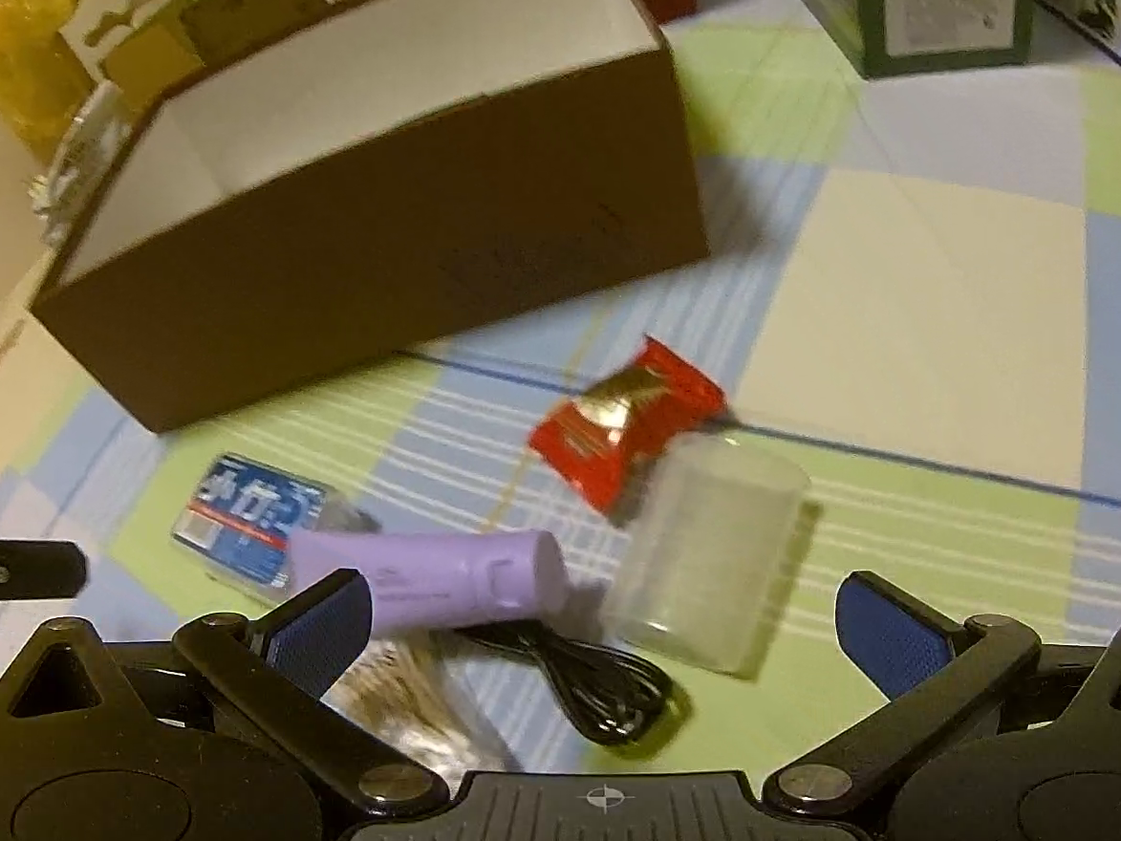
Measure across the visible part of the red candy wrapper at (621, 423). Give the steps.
Physical size ≈ 6.8 cm
Edges: (563, 476), (688, 363)
Size in pixels = √((688 - 563)² + (476 - 363)²) = 169 px
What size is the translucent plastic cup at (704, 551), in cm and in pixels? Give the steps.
Physical size ≈ 8.0 cm
Edges: (670, 655), (740, 443)
Size in pixels = √((740 - 670)² + (655 - 443)²) = 223 px
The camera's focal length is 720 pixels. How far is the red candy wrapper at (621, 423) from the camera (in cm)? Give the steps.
Distance = focal length · physical size / size in pixels = 720 · 6.8 / 169 = 29.0 cm
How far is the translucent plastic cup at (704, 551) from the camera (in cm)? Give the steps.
Distance = focal length · physical size / size in pixels = 720 · 8.0 / 223 = 25.8 cm
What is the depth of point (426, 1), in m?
0.430
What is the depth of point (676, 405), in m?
0.278
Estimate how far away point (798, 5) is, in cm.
49.6
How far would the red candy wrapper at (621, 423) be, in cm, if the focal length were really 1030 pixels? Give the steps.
Distance = focal length · physical size / size in pixels = 1030 · 6.8 / 169 = 41.4 cm
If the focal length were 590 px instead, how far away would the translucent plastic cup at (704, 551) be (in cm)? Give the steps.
Distance = focal length · physical size / size in pixels = 590 · 8.0 / 223 = 21.2 cm
